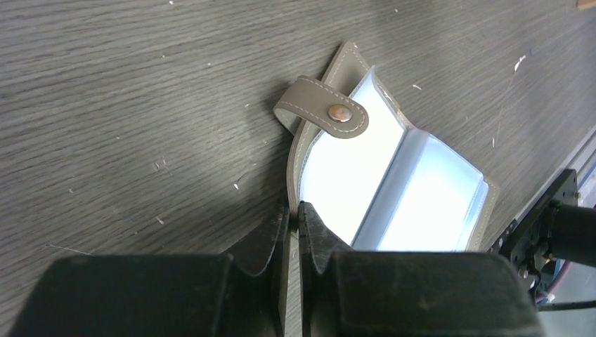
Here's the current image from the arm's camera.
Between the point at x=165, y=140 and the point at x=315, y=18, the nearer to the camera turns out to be the point at x=165, y=140.
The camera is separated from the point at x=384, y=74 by 187 mm.
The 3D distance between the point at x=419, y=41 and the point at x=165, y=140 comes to 175 mm.
